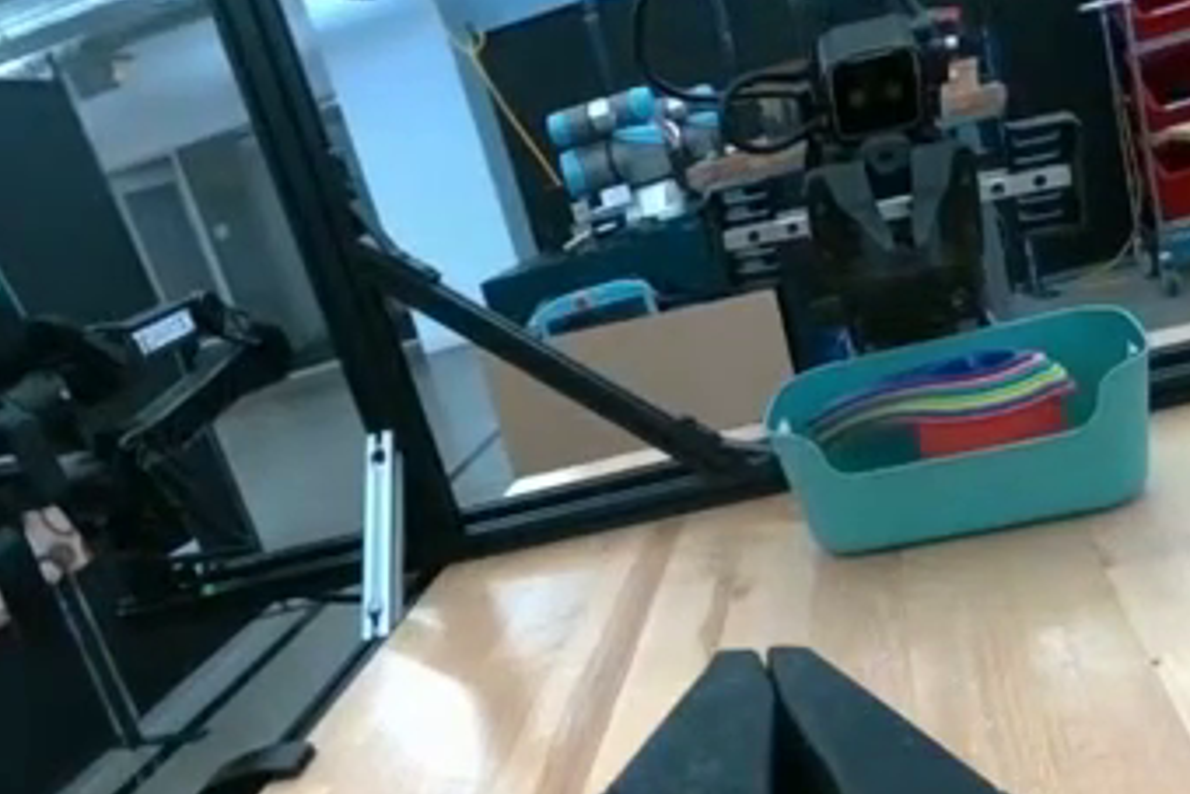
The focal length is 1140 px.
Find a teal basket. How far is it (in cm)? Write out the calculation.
Pixel: (894, 498)
Edge pixels: (784, 470), (1144, 397)
Size in pixels = √((1144 - 784)² + (470 - 397)²) = 367 px
Actual size ≈ 17.7 cm
Depth = focal length · actual size / size in pixels = 1140 · 17.7 / 367 = 55.0 cm
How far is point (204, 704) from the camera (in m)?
2.791
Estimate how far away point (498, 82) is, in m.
4.166
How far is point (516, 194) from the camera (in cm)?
438.9
